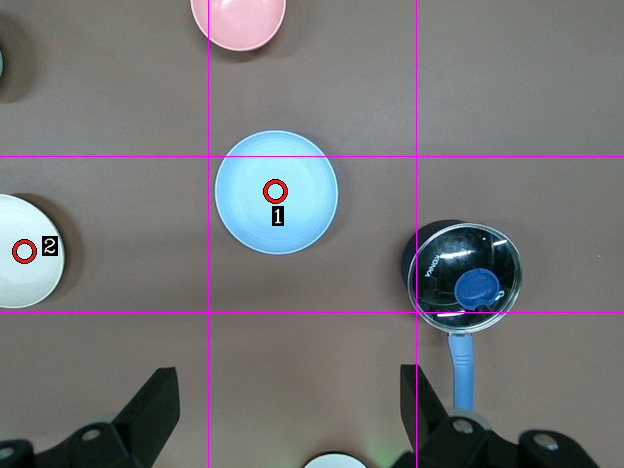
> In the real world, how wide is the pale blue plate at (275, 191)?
19.9 cm
